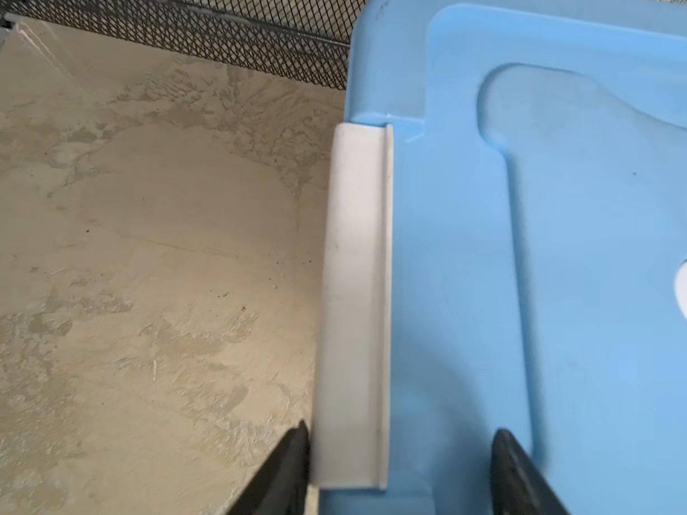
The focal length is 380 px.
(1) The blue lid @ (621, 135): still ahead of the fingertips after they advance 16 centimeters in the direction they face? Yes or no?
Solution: no
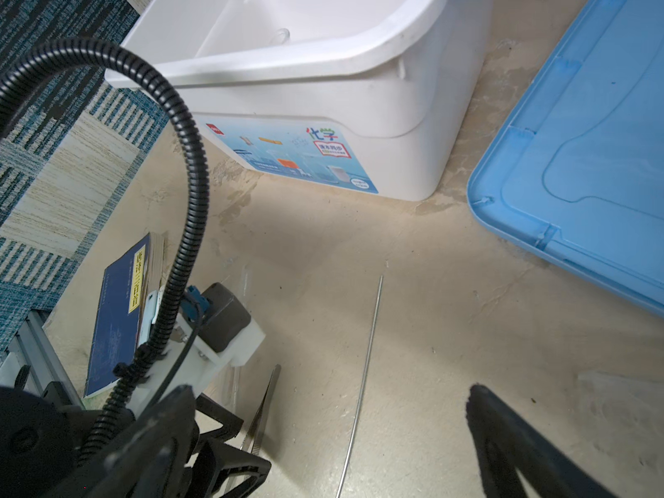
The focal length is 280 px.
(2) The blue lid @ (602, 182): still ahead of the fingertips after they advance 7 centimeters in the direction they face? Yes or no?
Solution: yes
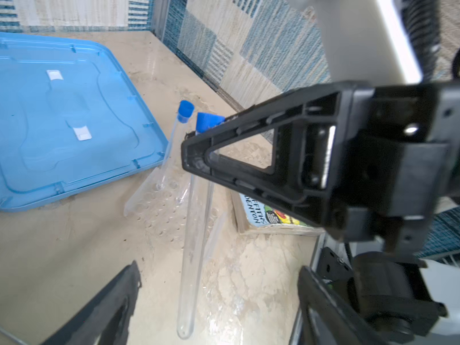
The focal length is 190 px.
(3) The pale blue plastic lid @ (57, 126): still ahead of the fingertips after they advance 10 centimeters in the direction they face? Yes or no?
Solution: yes
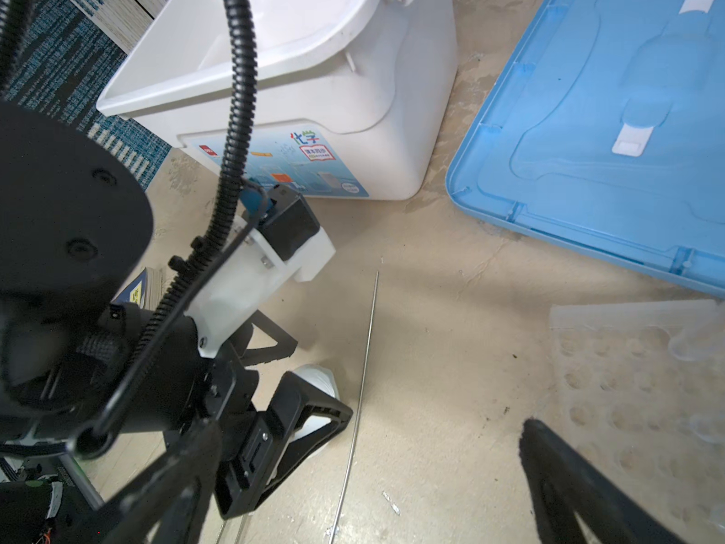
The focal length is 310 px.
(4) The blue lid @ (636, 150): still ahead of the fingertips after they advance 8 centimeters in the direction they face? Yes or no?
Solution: yes
